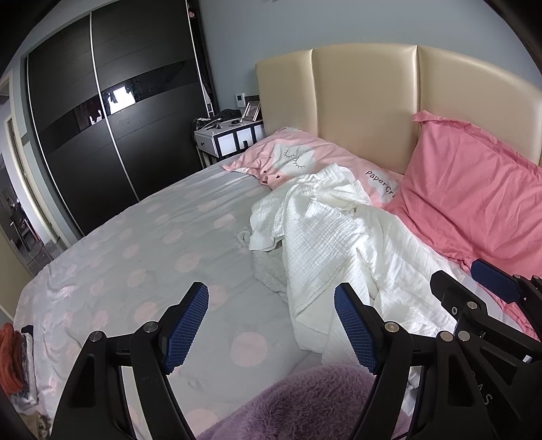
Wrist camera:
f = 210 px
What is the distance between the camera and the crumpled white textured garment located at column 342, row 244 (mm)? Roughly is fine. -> approximately 331 mm
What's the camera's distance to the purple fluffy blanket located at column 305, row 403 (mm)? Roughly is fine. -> approximately 135 mm
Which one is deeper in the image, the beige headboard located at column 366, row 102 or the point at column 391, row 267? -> the beige headboard located at column 366, row 102
